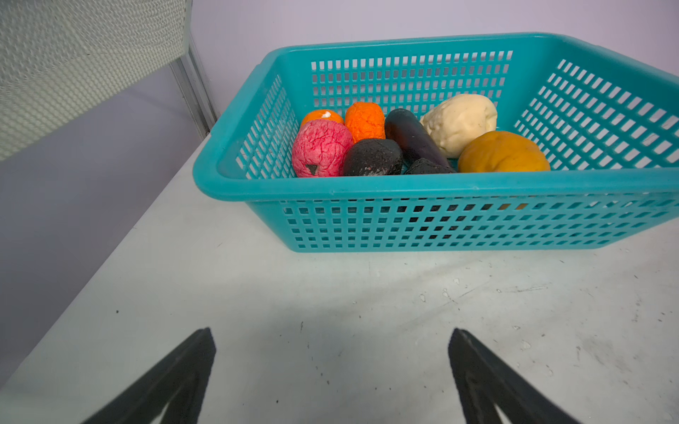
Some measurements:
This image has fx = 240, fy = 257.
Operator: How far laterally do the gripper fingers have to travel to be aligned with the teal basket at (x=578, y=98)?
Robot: 9.7 in to the right.
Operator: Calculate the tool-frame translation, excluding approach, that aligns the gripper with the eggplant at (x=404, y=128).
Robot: 3.5 in to the right; 1.6 in up.
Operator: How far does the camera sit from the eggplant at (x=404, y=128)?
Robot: 11.3 in.
